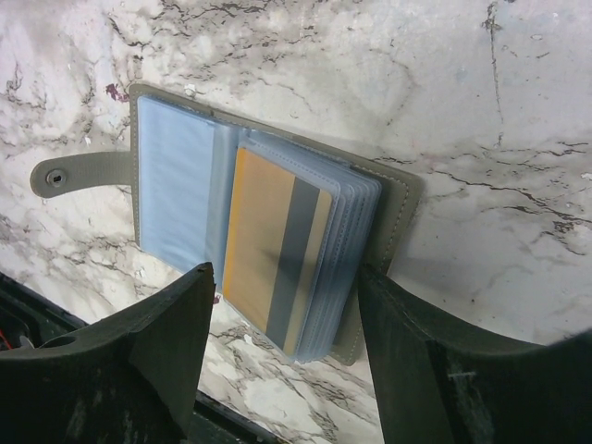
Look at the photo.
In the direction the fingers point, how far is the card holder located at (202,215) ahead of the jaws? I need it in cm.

4.5

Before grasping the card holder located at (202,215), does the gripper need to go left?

Yes.

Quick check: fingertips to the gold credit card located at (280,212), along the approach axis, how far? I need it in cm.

1.7

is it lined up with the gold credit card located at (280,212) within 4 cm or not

Yes.

